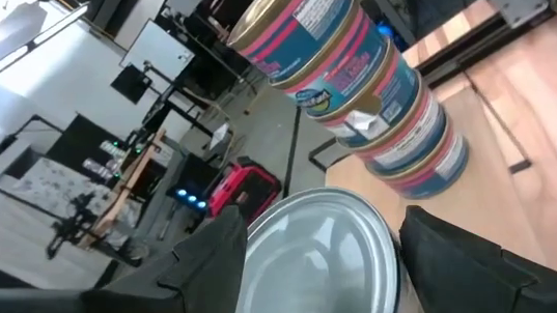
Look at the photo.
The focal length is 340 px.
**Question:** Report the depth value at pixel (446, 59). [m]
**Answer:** 0.602

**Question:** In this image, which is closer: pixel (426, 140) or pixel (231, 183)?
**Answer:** pixel (426, 140)

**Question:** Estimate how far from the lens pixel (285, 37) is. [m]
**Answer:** 0.206

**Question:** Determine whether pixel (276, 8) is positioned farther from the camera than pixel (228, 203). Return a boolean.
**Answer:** False

